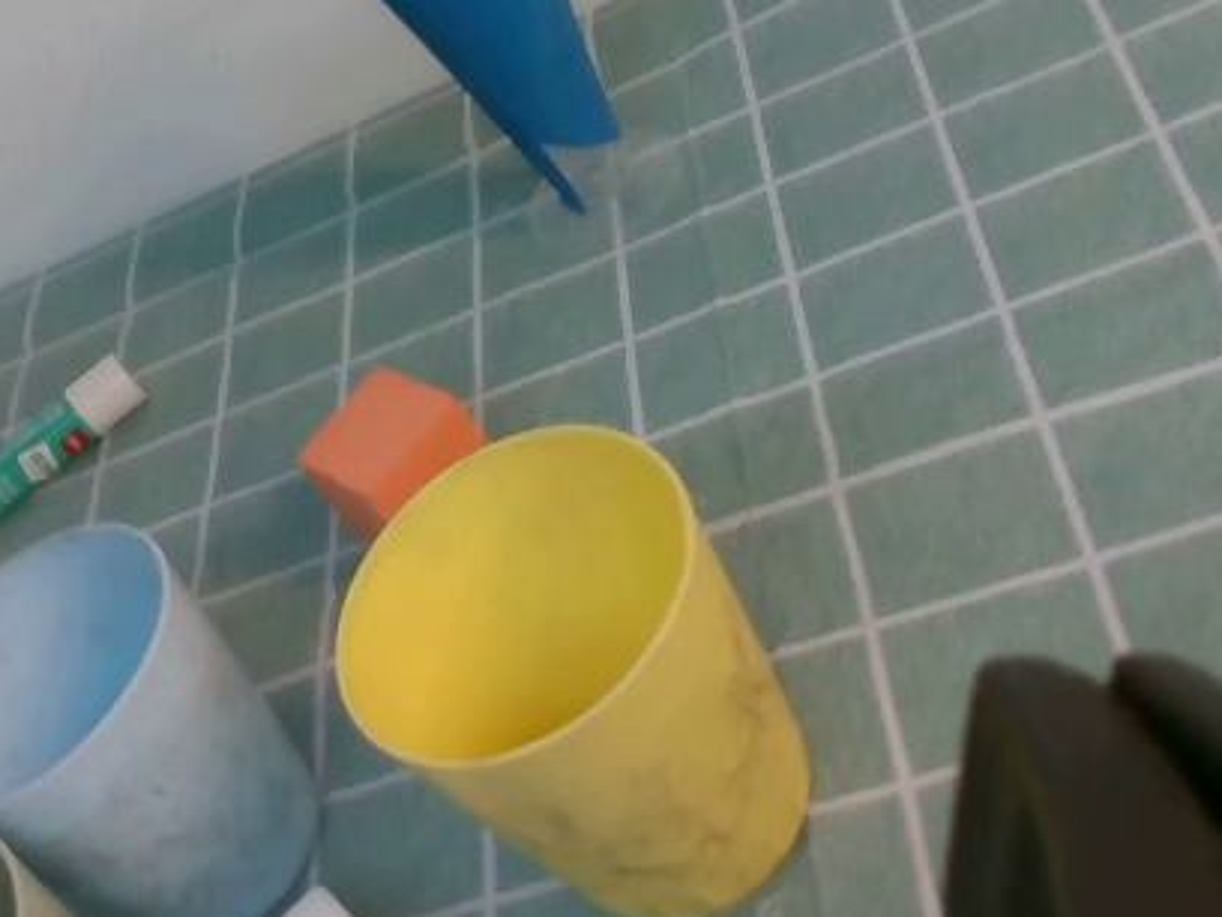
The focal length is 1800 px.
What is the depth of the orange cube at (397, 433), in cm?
41.2
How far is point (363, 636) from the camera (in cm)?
32.8
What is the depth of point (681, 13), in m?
0.518
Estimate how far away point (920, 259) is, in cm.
41.1
